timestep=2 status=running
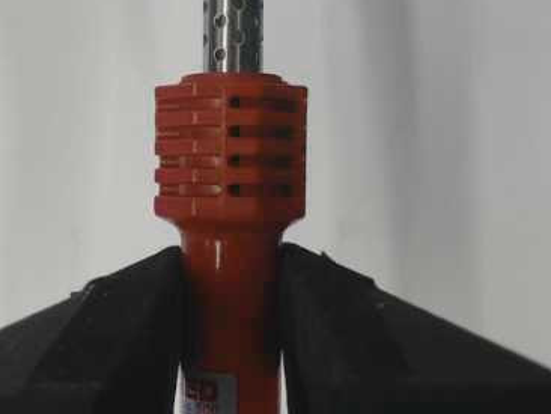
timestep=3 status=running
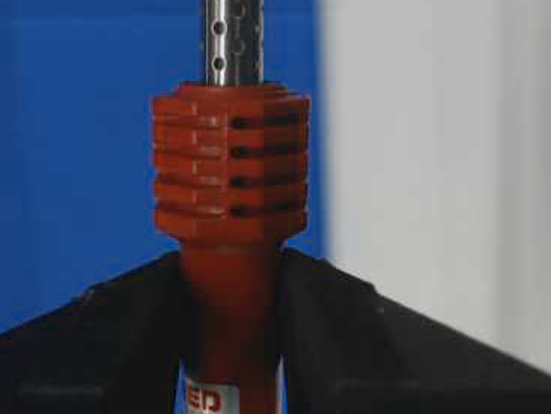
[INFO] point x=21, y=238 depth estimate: 302 mm.
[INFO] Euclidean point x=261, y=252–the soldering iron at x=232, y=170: 14 mm.
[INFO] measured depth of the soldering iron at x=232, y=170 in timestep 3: 146 mm.
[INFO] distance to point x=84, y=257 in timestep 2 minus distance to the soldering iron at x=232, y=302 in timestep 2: 81 mm.
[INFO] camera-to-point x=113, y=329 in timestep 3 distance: 107 mm.
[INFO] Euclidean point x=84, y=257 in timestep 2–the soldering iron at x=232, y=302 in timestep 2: 90 mm.
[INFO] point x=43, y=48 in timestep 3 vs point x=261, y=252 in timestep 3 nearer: Point x=261, y=252 in timestep 3.
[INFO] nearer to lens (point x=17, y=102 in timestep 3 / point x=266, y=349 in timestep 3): Point x=266, y=349 in timestep 3.
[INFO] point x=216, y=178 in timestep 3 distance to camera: 148 mm.
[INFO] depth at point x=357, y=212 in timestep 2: 243 mm.
